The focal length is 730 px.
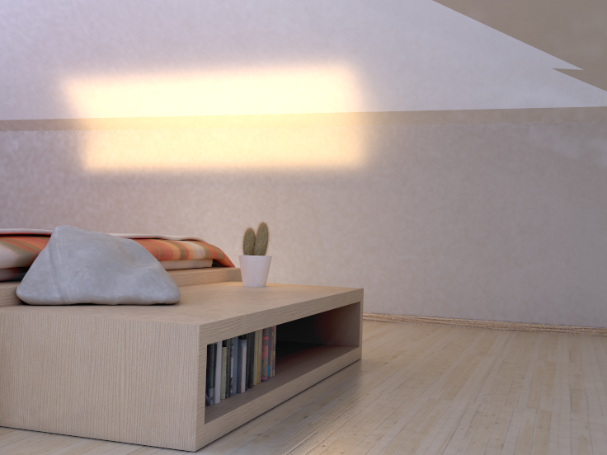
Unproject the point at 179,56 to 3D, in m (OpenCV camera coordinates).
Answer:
(-0.79, -1.09, 4.67)

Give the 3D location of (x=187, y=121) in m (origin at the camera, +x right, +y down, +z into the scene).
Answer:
(-0.79, -0.72, 5.02)

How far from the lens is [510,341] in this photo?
381 centimetres

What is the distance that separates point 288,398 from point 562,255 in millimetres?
2459

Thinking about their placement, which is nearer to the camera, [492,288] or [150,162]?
[492,288]

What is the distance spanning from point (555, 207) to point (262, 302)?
246 cm

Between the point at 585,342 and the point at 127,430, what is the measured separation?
280 cm

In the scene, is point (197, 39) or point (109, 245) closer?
point (109, 245)

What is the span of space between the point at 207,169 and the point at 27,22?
1485mm

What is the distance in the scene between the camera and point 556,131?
13.9ft

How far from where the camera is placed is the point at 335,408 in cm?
225

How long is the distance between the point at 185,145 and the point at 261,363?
2977 millimetres

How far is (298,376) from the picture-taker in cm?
245

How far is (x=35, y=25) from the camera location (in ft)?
15.8

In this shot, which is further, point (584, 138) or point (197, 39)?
point (197, 39)

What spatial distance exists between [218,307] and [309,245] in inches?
101

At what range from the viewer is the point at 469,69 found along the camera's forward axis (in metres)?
4.16

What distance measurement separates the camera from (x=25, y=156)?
5519mm

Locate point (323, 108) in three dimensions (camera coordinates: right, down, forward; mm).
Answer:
(129, -756, 4632)

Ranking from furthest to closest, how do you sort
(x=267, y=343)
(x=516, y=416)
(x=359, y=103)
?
1. (x=359, y=103)
2. (x=267, y=343)
3. (x=516, y=416)

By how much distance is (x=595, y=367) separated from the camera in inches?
122

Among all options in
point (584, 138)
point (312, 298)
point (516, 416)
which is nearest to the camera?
point (516, 416)

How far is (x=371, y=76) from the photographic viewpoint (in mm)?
4372
